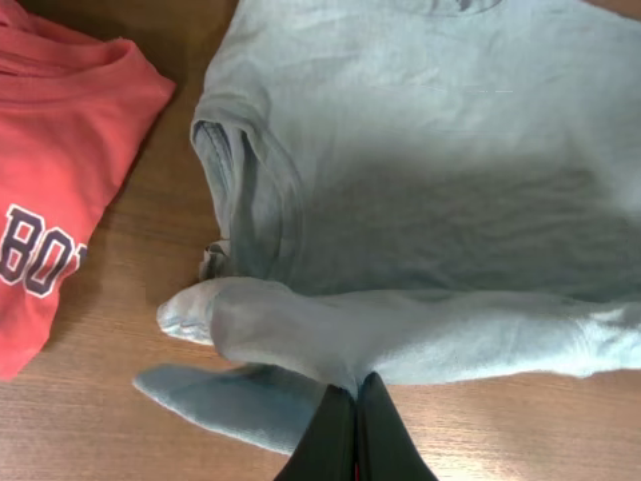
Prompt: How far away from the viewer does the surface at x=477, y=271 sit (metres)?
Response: From the lens, the surface at x=477, y=271 is about 0.356 m away.

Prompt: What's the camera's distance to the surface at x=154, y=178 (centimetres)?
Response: The camera sees the surface at x=154, y=178 at a depth of 31.1 cm.

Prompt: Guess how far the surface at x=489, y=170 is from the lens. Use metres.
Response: The distance from the camera to the surface at x=489, y=170 is 0.353 m.

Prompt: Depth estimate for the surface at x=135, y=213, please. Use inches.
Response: Along the camera's viewing axis, the surface at x=135, y=213 is 12.2 in out.

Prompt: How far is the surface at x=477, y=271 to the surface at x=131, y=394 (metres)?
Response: The surface at x=477, y=271 and the surface at x=131, y=394 are 0.280 m apart.

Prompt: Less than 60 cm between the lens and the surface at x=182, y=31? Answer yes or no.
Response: yes

